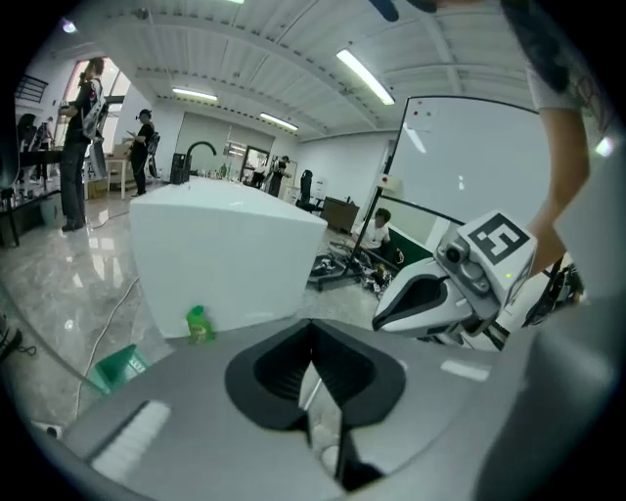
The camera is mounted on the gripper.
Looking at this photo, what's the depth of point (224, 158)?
4.22m
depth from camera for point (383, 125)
2.47m
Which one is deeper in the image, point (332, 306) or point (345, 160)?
point (345, 160)
